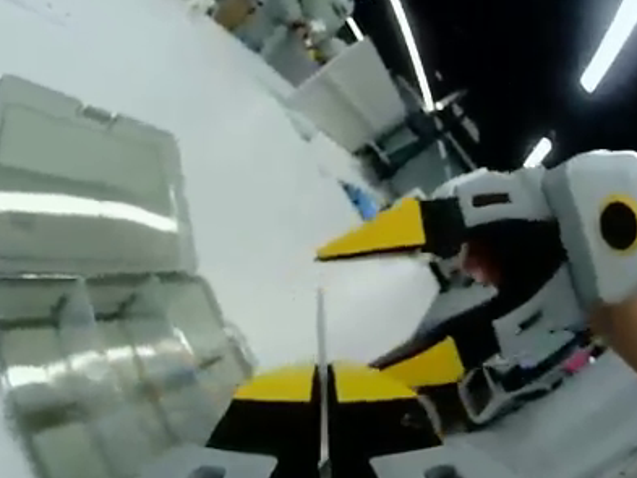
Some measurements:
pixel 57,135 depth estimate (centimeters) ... 17
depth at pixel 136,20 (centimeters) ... 49
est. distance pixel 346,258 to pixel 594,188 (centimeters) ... 12
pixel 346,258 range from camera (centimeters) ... 15
